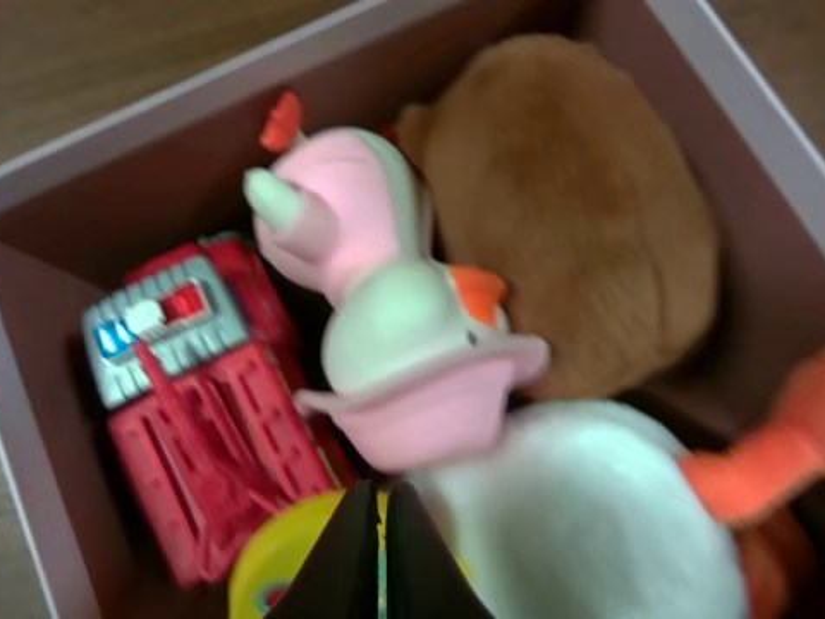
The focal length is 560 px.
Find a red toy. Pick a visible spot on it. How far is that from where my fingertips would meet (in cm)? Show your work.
Where the fingertips would meet: at (383, 508), depth ≈ 9.5 cm
Red toy: at (208, 437), depth ≈ 13.8 cm
Forward = object depth - fingertip depth = 13.8 - 9.5 = 4.3 cm
Right of the fingertips ≈ -4.4 cm
Down from the fingertips ≈ -0.2 cm
Total distance = sqrt(forward^2 + right^2 + down^2) = sqrt(4.3^2 + (-4.4)^2 + (-0.2)^2) = 6.2 cm
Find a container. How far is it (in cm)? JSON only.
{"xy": [18, 336], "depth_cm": 13.7}
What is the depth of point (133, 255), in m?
0.179
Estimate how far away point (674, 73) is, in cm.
14.7
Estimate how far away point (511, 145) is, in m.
0.140
